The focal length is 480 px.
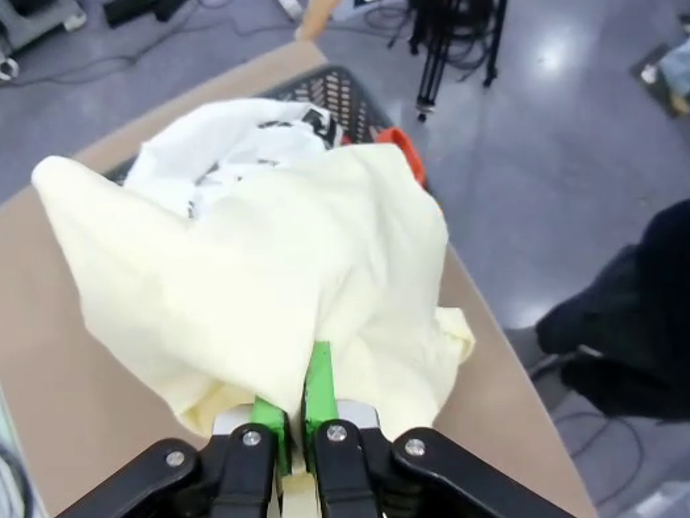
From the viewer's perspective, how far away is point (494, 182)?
1.508m

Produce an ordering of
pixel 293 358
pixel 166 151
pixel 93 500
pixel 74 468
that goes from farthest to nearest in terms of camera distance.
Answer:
pixel 74 468 > pixel 166 151 > pixel 293 358 > pixel 93 500

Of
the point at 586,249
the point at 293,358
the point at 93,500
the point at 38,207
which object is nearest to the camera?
the point at 93,500

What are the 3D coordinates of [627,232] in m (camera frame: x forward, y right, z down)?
(1.458, 0.981, -0.091)

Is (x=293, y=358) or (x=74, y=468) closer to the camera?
(x=293, y=358)

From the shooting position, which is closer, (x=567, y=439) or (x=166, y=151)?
(x=166, y=151)

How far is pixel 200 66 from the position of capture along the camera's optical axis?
1.667 metres

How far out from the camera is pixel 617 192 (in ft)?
4.913

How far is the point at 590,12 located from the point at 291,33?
134.1 centimetres

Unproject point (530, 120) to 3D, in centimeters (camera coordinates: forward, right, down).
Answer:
(157.6, 66.6, -49.1)

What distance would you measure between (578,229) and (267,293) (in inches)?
61.40

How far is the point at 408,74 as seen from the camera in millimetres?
1633

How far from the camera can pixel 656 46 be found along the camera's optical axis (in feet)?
5.615

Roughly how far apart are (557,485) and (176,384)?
48.9 cm

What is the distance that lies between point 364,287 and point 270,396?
47 millimetres

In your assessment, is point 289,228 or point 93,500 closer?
point 93,500

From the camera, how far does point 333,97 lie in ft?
1.686

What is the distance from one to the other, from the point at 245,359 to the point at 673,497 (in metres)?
1.599

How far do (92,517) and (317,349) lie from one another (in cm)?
7.6

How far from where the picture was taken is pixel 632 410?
2.542ft

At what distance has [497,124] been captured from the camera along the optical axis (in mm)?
1572

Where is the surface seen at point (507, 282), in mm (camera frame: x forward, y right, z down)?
(1416, 502, 71)

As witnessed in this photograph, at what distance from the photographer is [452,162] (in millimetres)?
1530
